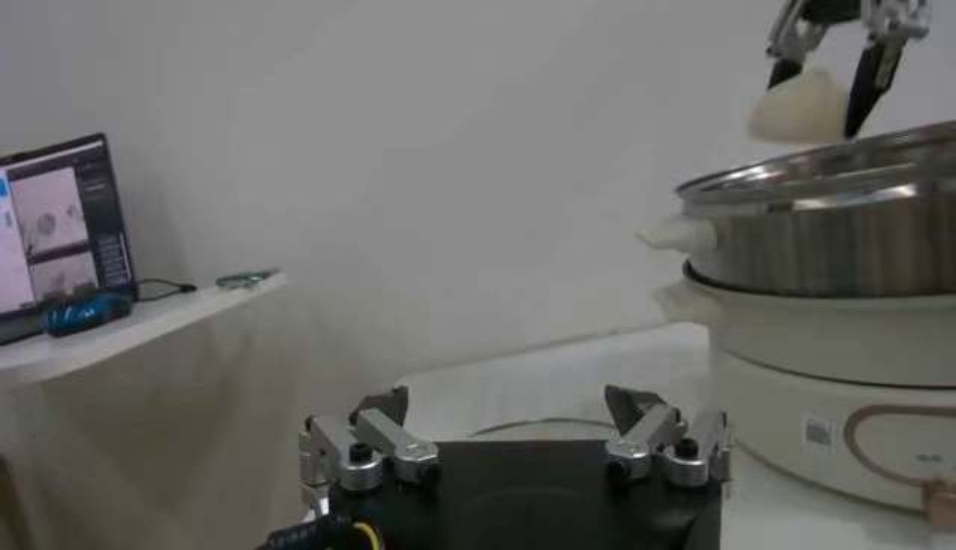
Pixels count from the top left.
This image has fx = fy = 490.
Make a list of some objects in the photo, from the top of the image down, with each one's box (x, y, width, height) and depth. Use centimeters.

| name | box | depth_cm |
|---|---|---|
| white electric steamer pot | [641, 123, 315, 405] | 29.8 |
| laptop | [0, 133, 136, 211] | 73.5 |
| blue computer mouse | [42, 291, 91, 45] | 48.6 |

